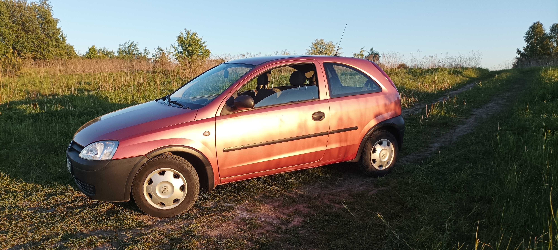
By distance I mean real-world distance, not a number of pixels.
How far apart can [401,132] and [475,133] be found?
3.09 metres

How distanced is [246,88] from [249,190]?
1.30 m

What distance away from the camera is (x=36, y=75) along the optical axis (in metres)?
15.8

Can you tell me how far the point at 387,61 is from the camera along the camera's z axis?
2027 cm

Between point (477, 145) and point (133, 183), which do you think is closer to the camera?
point (133, 183)

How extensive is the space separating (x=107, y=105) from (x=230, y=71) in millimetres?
6016

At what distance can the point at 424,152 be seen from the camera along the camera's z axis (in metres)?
5.95

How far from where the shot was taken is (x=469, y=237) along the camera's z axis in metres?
3.02

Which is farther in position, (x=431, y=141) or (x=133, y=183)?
(x=431, y=141)

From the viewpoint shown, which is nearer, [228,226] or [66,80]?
[228,226]

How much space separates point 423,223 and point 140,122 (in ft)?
9.75

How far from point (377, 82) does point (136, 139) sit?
3.25m

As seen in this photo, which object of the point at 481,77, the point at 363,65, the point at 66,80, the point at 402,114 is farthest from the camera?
the point at 481,77

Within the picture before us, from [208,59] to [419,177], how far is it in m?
14.3

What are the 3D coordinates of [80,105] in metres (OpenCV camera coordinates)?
(-5.11, -0.51, 8.74)

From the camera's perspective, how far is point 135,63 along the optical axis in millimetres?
17938

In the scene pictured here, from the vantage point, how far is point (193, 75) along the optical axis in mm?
14906

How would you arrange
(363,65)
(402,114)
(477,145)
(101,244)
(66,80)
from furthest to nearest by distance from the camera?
(66,80) → (402,114) → (477,145) → (363,65) → (101,244)

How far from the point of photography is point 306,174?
4.96 meters

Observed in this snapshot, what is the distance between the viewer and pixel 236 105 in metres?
3.64

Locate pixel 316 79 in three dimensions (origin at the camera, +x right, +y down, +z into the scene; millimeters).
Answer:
(482, -574, 4332)

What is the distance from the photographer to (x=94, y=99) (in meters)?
9.64

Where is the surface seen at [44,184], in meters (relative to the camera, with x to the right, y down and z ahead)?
(-3.07, 0.78, 4.46)
